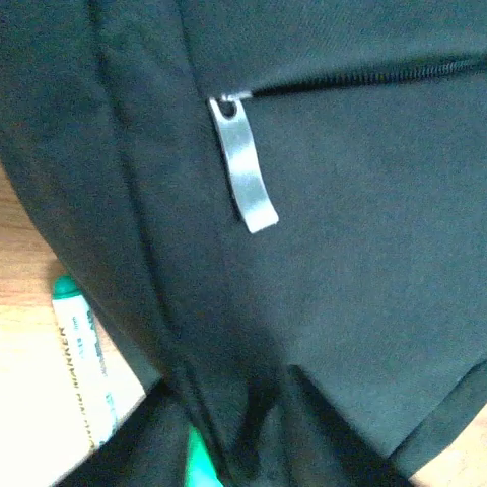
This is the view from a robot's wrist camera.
Operator: If you numbered the marker near x=82, y=350 and the zip near x=256, y=208 from right to left, which would get number 1: the zip near x=256, y=208 or the marker near x=82, y=350?
Robot: The zip.
Operator: From this camera angle, which side of the marker near x=82, y=350 should you avoid searching to find the zip near x=256, y=208: left or right?
Robot: Left.
Operator: Suppose the image is rotated 180 degrees. Which of the marker near x=82, y=350 or the zip near x=256, y=208 would end up nearer the top edge?
Robot: The marker.
Operator: If the photo is cropped starting at the lower edge, would the marker near x=82, y=350 be removed before the zip near x=256, y=208?
Robot: Yes.
